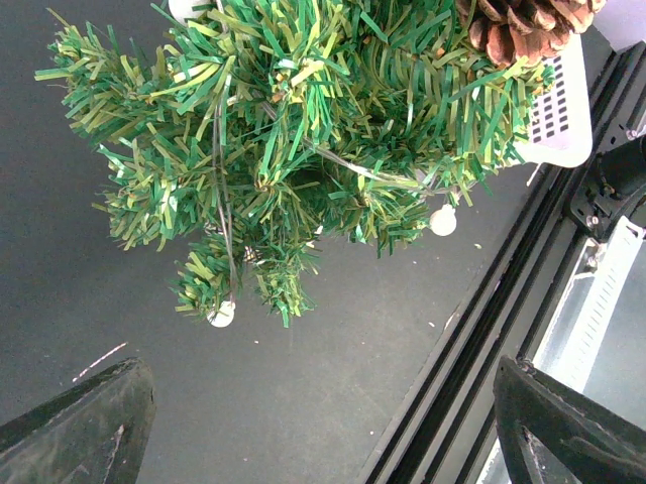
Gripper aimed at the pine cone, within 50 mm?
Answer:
No.
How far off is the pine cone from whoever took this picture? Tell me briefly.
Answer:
113 mm, roughly.
